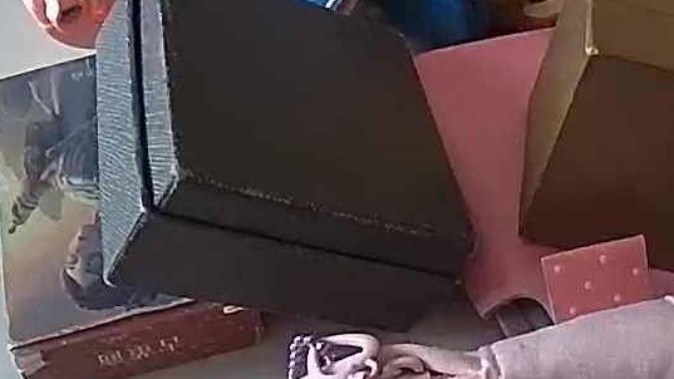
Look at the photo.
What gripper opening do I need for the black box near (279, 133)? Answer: about 7.8 cm
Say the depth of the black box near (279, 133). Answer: about 17.7 cm
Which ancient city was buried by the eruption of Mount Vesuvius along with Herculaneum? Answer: Pompeii
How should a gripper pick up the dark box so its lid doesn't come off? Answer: Hold it around the lower part and support it from below, rather than lifting it by the lid alone.
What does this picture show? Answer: A close, tilted view of a cluttered surface with a black lidded box in the middle, a picture-covered item on the left, a brown box on the right and some pink items.
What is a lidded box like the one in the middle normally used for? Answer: It is normally used for storing or presenting things such as gifts or small belongings.
